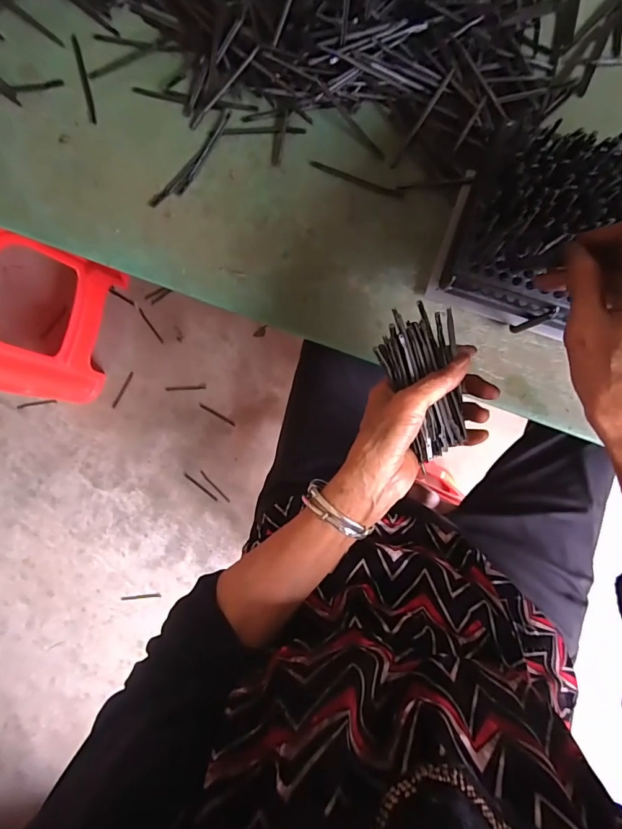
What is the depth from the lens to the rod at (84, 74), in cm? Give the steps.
Edge pixels: (73, 34), (94, 124)
Real span across the view ~ 10.1 cm
Apparent span = sqrt((94 - 73)**2 + (124 - 34)**2) = 92 px
Focal length ~ 410 px
Depth = focal length * real span / apparent span = 410 * 10.1 / 92 = 45.0 cm
